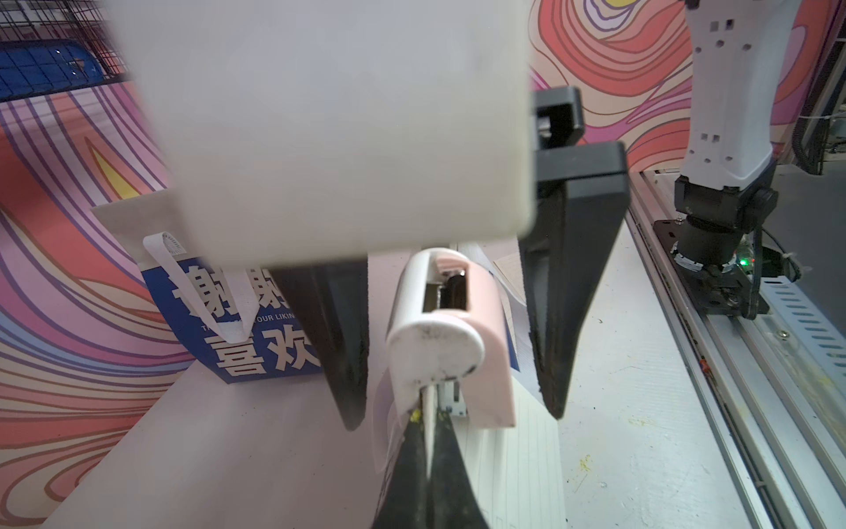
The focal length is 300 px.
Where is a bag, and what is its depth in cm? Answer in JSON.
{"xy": [227, 314], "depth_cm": 36.7}
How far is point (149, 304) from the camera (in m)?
0.464
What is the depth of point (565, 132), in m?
0.097
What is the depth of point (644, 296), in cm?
41.9
